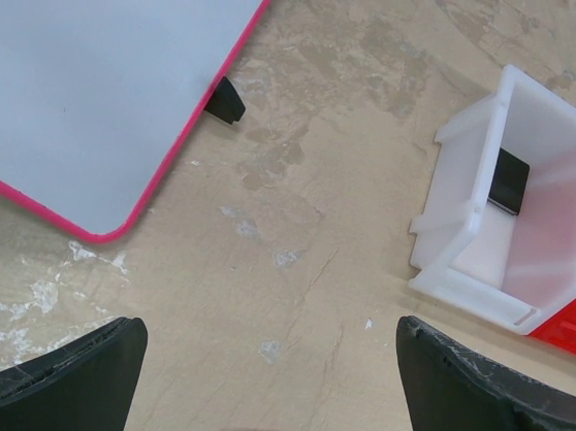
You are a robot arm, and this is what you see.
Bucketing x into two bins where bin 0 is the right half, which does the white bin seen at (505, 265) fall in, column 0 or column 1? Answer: column 0
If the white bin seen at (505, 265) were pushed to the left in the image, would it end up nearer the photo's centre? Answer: yes
